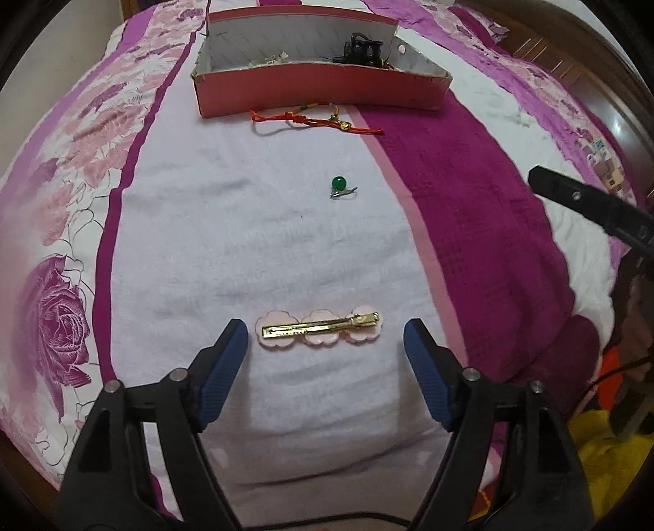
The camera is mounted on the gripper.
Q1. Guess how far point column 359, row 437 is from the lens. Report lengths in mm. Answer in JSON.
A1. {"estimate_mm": 105}

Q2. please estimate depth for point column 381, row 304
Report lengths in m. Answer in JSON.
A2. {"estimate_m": 0.133}

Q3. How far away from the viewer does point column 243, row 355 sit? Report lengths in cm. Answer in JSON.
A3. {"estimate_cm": 10.6}

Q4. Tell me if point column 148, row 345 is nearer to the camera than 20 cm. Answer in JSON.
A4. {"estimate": true}

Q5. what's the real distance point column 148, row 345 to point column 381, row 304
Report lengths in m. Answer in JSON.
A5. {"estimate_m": 0.133}

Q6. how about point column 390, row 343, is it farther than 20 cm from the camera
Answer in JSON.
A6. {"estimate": false}

